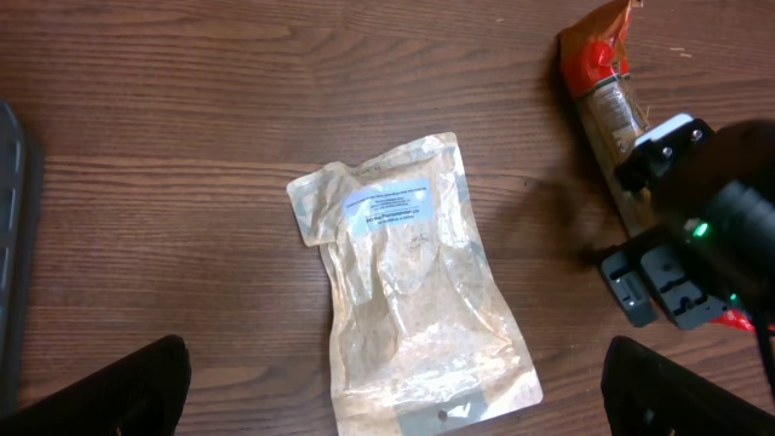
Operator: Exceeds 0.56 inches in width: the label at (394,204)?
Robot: Yes
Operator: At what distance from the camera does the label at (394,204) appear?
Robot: 12.1 inches
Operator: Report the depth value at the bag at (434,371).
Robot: 11.7 inches
